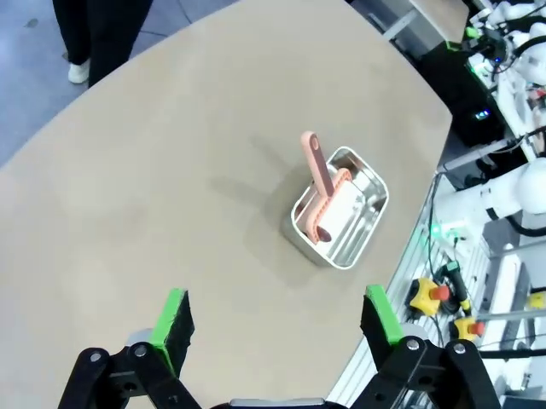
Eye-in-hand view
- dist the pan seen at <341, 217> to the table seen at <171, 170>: 264 millimeters
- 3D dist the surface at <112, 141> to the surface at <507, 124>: 1995 millimeters
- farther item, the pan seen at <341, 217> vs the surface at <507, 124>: the surface at <507, 124>
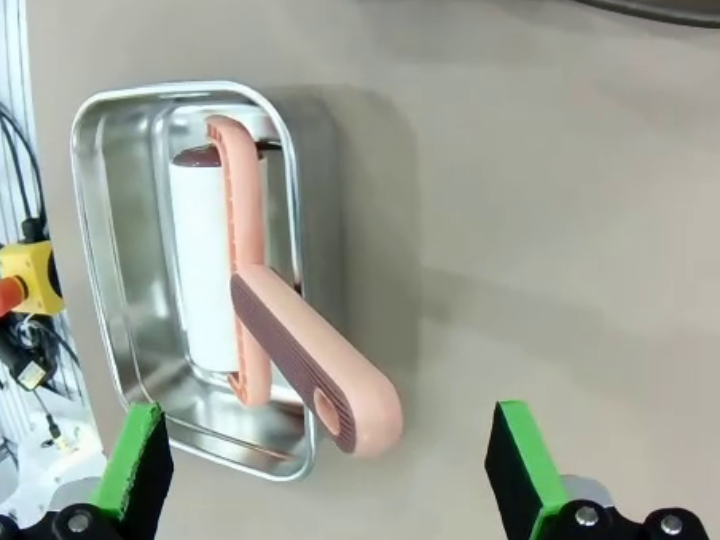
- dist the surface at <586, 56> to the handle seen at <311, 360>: 150 millimeters
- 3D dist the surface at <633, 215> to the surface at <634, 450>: 111 millimeters
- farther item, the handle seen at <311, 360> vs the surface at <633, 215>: the surface at <633, 215>
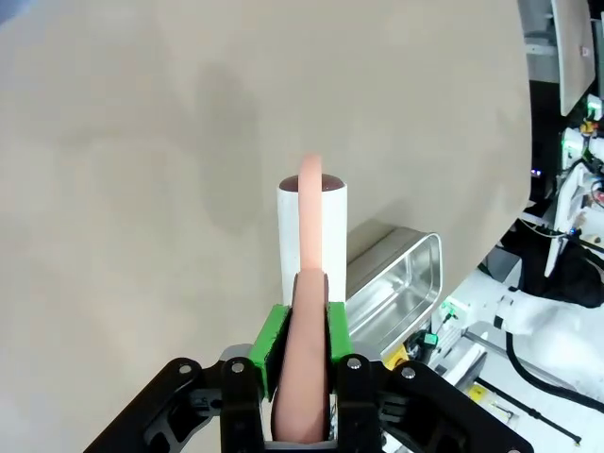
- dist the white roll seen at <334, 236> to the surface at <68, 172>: 198 millimeters
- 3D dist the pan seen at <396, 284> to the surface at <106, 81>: 440 millimeters
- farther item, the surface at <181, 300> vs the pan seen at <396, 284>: the pan seen at <396, 284>
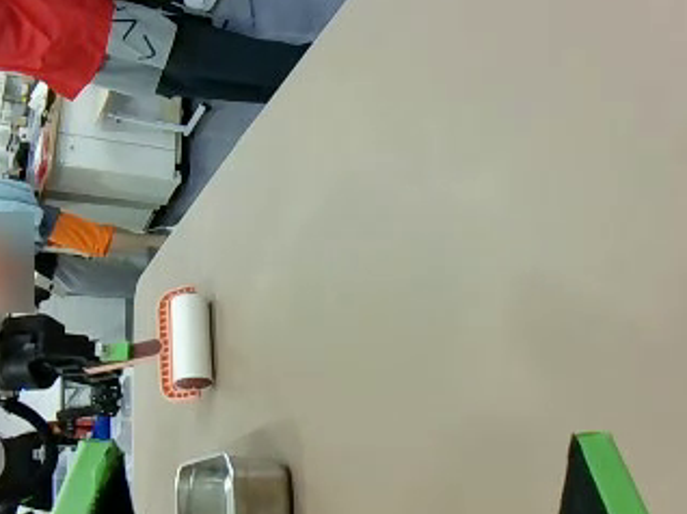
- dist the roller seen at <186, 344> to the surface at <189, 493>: 178 millimeters
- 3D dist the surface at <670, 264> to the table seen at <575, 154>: 85 millimeters
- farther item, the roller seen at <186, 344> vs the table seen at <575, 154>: the roller
